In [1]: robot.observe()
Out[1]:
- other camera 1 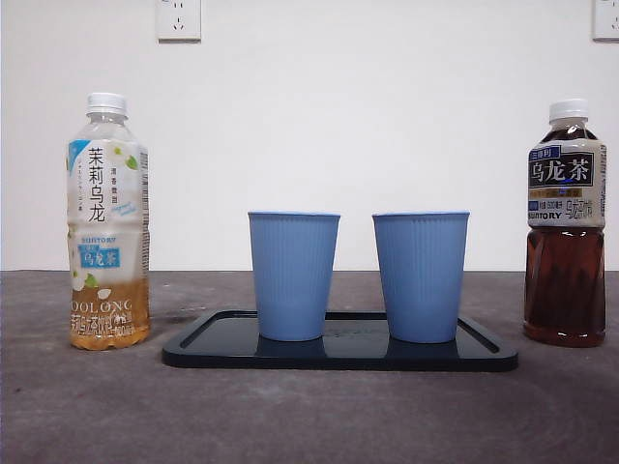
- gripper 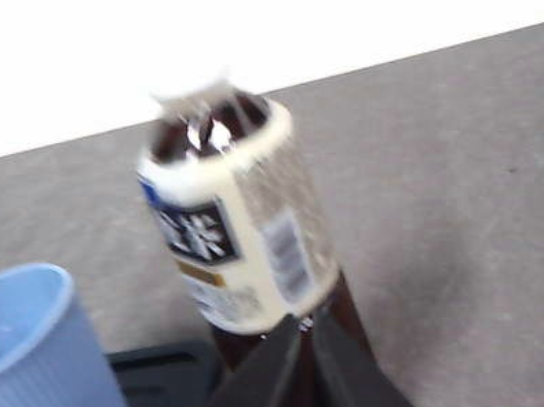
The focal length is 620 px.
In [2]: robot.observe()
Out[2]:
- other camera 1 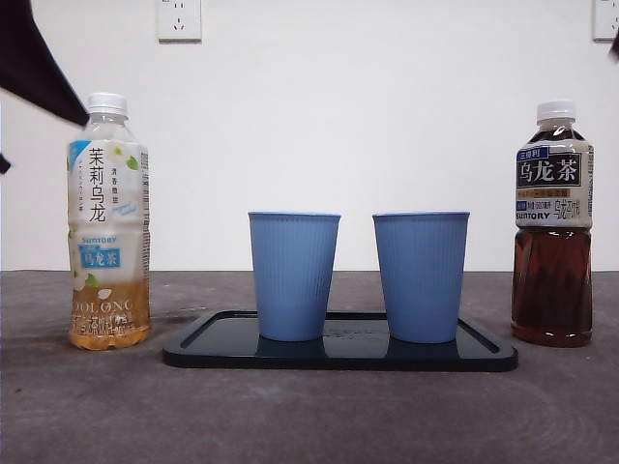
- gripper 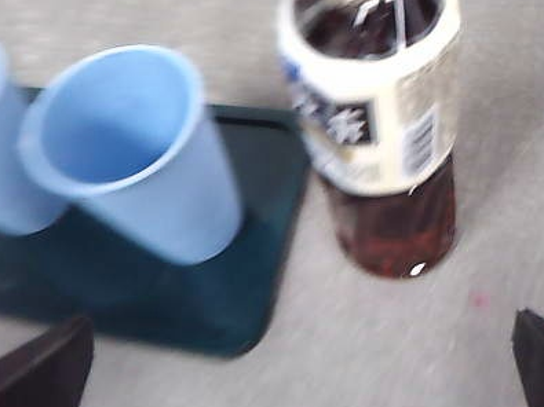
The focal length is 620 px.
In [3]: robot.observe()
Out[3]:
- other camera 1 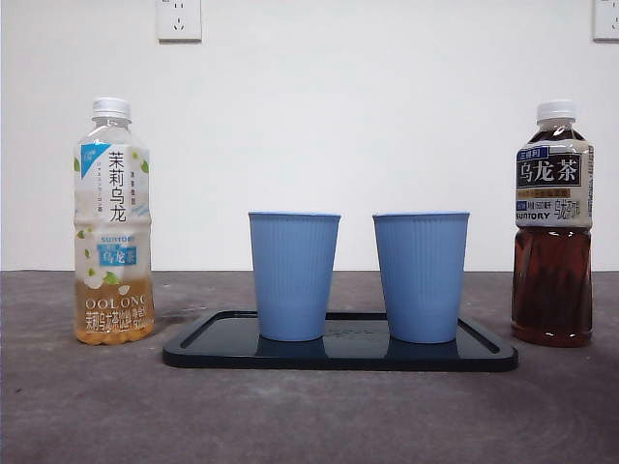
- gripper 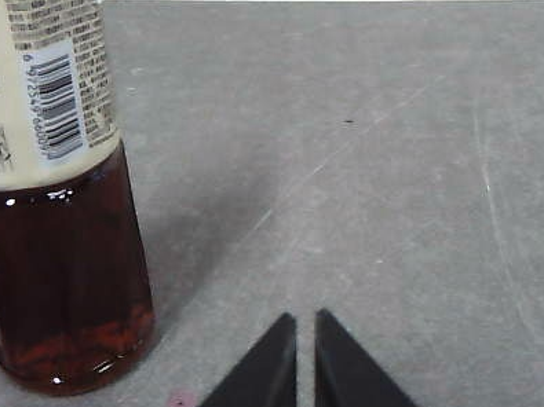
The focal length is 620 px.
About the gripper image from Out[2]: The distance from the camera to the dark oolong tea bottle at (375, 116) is 20.4 centimeters.
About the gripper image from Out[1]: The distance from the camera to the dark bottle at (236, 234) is 22.5 centimeters.
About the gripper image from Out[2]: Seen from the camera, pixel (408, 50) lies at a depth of 18.6 centimeters.
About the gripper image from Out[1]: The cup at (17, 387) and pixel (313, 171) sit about 33.1 centimeters from each other.
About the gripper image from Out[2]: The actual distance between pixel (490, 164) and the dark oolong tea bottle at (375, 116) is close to 17.5 centimeters.
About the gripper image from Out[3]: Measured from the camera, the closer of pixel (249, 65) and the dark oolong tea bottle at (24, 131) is the dark oolong tea bottle at (24, 131).
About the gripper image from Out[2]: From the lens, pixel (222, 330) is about 33.7 centimeters away.
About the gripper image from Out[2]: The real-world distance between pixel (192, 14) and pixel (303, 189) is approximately 18.1 centimeters.
